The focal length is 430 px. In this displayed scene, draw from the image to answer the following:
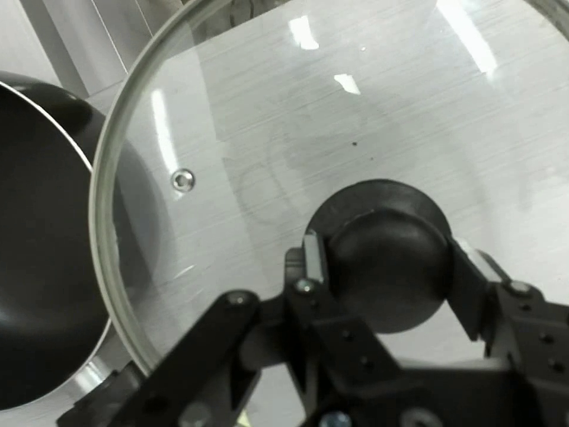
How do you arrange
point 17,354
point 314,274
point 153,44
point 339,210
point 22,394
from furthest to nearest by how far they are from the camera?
point 17,354
point 22,394
point 153,44
point 339,210
point 314,274

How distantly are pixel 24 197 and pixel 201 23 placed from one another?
270 millimetres

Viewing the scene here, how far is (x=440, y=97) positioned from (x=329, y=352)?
302mm

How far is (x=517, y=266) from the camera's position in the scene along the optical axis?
0.363 metres

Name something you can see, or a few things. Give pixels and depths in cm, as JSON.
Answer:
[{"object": "lid", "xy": [254, 118], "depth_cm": 36.6}]

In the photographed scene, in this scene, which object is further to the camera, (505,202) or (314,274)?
(505,202)

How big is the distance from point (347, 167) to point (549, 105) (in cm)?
16.4

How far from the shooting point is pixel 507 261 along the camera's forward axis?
0.363 metres

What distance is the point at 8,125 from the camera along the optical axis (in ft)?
1.208

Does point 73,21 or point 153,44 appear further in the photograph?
point 73,21

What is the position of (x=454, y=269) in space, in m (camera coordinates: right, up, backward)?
(0.061, -0.020, -0.154)

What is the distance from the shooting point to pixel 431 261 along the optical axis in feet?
0.494

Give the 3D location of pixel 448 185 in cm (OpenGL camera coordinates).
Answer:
(13.7, 2.3, -35.6)

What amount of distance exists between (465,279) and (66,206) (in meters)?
0.343

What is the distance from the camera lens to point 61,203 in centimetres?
38.0

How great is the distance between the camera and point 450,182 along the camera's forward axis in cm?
35.6

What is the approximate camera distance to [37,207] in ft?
1.256

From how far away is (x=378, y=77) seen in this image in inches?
13.63
